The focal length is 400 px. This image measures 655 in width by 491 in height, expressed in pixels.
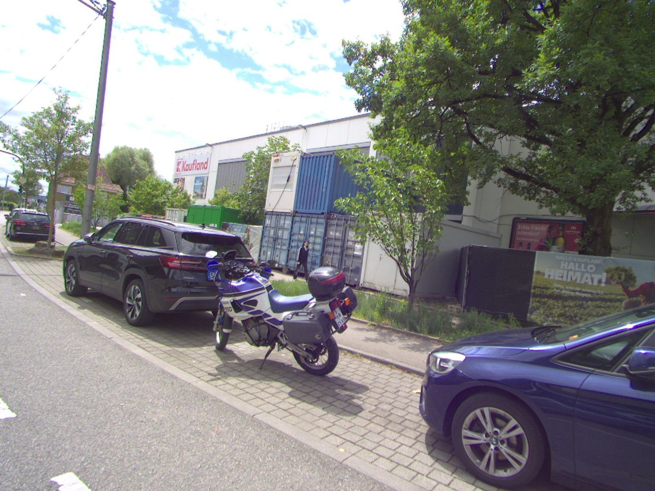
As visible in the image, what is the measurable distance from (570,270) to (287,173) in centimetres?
1346

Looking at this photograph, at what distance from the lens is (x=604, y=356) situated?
102 inches

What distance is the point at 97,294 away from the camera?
867 centimetres

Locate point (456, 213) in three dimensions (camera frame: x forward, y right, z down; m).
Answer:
(22.96, 7.42, -1.75)

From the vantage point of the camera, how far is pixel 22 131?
616 inches

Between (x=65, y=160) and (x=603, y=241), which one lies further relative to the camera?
(x=65, y=160)

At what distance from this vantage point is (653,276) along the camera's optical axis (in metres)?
8.39

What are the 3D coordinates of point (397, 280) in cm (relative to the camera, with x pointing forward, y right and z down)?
(1405, 245, 120)

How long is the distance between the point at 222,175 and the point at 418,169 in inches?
1593

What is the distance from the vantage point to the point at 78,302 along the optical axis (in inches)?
303

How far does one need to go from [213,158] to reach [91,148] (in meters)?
33.6

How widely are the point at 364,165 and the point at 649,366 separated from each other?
20.8 feet

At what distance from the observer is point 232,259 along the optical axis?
526 cm

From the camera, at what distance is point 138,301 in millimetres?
6333

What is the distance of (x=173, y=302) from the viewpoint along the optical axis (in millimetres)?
5807

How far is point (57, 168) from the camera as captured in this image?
16.1 meters

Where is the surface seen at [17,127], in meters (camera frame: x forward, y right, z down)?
(14.74, -10.90, -4.00)

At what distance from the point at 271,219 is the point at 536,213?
14.8 metres

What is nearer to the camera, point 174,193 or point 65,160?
point 65,160

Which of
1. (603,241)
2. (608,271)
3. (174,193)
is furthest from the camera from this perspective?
(174,193)

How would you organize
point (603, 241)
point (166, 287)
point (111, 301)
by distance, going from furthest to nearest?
1. point (603, 241)
2. point (111, 301)
3. point (166, 287)

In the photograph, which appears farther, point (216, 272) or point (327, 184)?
point (327, 184)

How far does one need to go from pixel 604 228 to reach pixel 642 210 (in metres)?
6.35
